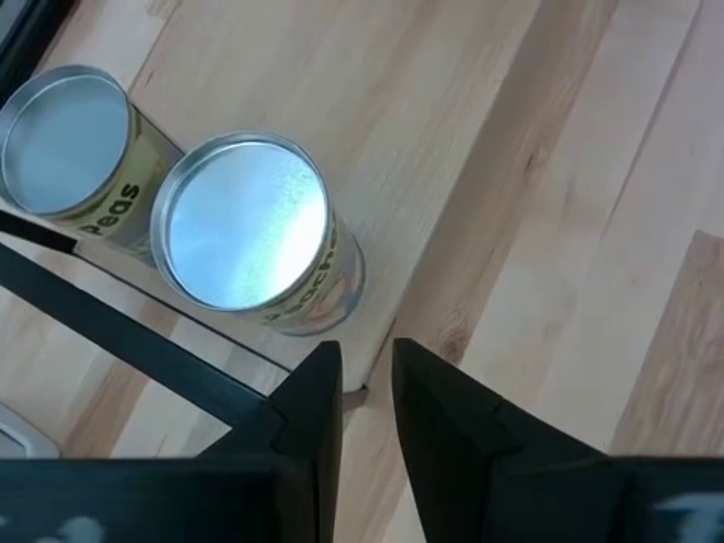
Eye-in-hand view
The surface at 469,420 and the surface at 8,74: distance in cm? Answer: 45.8
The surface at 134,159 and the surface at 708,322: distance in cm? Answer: 30.1
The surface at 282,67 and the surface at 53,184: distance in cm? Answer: 16.2
